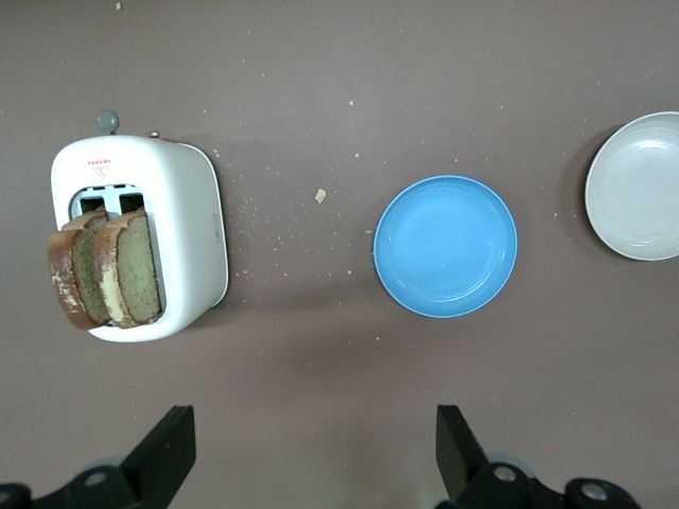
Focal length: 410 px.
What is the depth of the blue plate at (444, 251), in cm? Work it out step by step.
Actual size: about 19.8 cm
Edge pixels: (394, 297), (497, 194)
Apparent size = sqrt((497 - 394)^2 + (297 - 194)^2) = 146 px
Depth = focal length * actual size / apparent size = 410 * 19.8 / 146 = 55.6 cm
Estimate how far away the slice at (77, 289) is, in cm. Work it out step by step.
Actual size: about 10.4 cm
Edge pixels: (77, 218), (78, 328)
Apparent size = sqrt((78 - 77)^2 + (328 - 218)^2) = 110 px
Depth = focal length * actual size / apparent size = 410 * 10.4 / 110 = 38.8 cm
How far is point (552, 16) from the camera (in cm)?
53.1
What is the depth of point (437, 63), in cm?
54.3
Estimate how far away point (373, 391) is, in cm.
62.7
